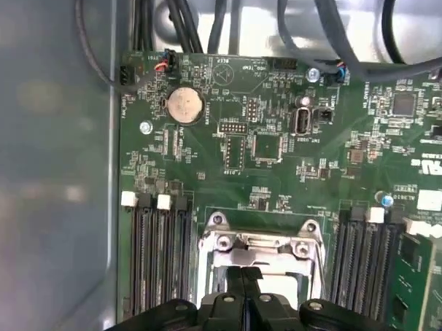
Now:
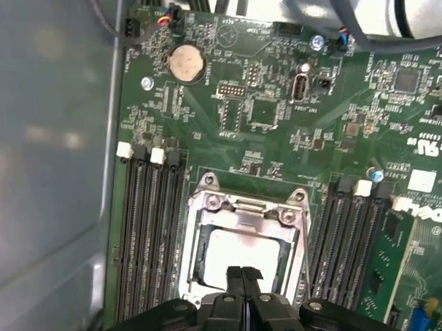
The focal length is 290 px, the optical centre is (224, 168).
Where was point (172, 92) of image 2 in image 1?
[172, 135]
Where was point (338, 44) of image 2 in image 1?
[336, 76]
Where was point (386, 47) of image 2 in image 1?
[380, 75]
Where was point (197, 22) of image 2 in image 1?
[192, 64]
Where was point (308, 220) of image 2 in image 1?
[323, 251]
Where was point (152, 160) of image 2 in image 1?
[158, 207]
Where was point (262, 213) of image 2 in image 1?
[276, 249]
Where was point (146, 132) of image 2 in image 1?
[148, 176]
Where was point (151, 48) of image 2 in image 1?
[147, 92]
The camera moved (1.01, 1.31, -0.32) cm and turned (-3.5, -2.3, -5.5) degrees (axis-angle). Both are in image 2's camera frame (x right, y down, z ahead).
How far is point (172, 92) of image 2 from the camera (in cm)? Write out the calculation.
Same point in image 1: (172, 135)
Lens distortion: small
Without the rotation = (172, 135) rotated by (3.5, 2.3, 5.5) degrees = (188, 113)
Shift in y = 113 - 92 = 21 px
Pixels from centre = 113 - 168 = -55 px
Depth = (focal length * move down - pixels from centre * move ahead) / shift = (290 * 1.31 - (-55) * (-0.32)) / 21 = (379.9 - 17.6) / 21 = 362.3 / 21 = 17.3 cm
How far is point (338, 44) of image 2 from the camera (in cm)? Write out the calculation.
Same point in image 1: (336, 76)
Lens distortion: small
Without the rotation = (336, 76) rotated by (3.5, 2.3, 5.5) degrees = (362, 67)
Shift in x = 362 - 338 = 24 px
Pixels from centre = 362 - 224 = 138 px
Depth = (focal length * move right - pixels from centre * move ahead) / shift = (290 * 1.01 - 138 * (-0.32)) / 24 = (292.9 - (-44.16)) / 24 = 337.06 / 24 = 14.0 cm
